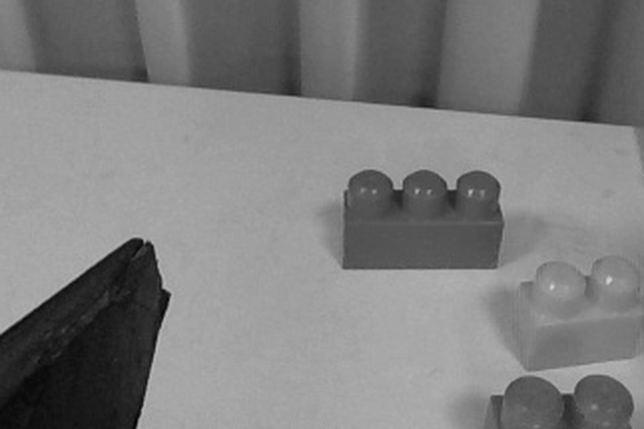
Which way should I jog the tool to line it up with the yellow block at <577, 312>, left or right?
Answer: right
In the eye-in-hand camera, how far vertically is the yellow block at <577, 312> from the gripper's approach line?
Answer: 23.0 cm down
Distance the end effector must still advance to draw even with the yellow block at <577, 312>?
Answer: about 23.4 cm
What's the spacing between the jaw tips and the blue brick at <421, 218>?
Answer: about 37.8 cm
